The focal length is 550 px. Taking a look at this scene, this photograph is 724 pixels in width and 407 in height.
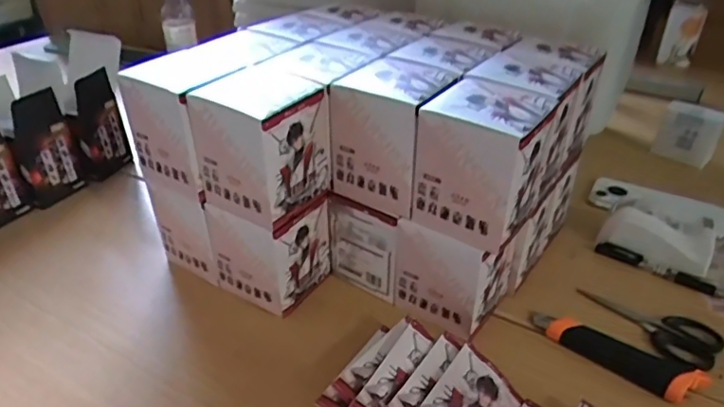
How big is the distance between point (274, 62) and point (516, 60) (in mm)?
233

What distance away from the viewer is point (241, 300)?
1.856 ft

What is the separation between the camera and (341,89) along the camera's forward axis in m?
0.477

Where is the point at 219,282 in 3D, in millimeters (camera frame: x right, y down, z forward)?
(-150, 83, 582)

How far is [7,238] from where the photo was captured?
67.3 cm

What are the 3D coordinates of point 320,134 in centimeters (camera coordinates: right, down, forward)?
(-3.8, -6.3, 50.3)

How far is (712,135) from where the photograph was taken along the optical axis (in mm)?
805

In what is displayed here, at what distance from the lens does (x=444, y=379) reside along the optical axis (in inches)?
17.15

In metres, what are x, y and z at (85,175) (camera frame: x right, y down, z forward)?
(-0.383, -0.039, 0.765)

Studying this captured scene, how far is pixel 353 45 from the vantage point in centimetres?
56.2

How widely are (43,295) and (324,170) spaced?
1.109ft

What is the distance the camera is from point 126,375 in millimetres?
497

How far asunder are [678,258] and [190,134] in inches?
20.87

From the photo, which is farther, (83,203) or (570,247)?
(83,203)

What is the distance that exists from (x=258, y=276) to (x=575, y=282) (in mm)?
341

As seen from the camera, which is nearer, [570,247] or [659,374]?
[659,374]

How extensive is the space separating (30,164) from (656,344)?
0.740 m

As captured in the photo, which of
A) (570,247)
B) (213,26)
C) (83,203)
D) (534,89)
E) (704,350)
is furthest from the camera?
(213,26)

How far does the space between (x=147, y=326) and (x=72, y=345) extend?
6.8 cm

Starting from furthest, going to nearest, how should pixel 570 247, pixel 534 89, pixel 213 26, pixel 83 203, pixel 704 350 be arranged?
pixel 213 26 → pixel 83 203 → pixel 570 247 → pixel 704 350 → pixel 534 89

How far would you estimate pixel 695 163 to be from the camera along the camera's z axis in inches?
33.21

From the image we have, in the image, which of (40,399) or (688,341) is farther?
(688,341)

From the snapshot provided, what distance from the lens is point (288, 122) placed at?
0.456 m
